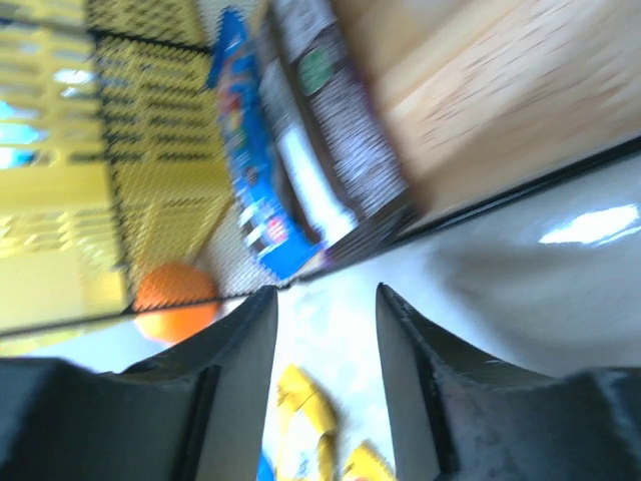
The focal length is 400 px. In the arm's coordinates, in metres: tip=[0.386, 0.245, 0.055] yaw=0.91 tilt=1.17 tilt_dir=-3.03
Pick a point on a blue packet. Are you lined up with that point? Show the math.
Blue packet: pixel (278, 243)
Spot straight below the gripper: (403, 281)
Error right in the picture ≈ -0.054 m
Error up in the picture ≈ 0.012 m
Picture right, in the arm's axes = (cos(yaw), sin(yaw)) = (cos(0.91), sin(0.91)) = (0.614, 0.790)
Picture up, in the arm's axes = (-sin(yaw), cos(yaw)) = (-0.790, 0.614)
Move = error right × picture right + error up × picture up = -0.054 × (0.614, 0.790) + 0.012 × (-0.790, 0.614) = (-0.043, -0.035) m
Target = tip + move = (0.386, 0.245) + (-0.043, -0.035) = (0.343, 0.210) m
Length of the move = √((-0.043)² + (-0.035)²) = 0.055 m
Lined up (within 0.02 m)? 0.055 ≥ 0.02, so no
